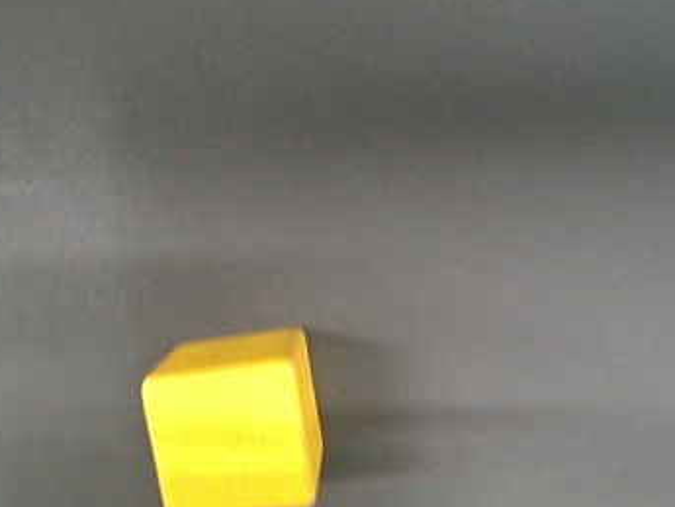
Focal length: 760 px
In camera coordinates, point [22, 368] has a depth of 288 mm.
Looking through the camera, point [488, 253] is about 280 mm away.
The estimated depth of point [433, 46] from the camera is 273 mm.
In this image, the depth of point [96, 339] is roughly 286 mm.
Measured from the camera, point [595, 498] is 289 mm away.
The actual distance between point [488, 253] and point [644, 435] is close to 93 mm.
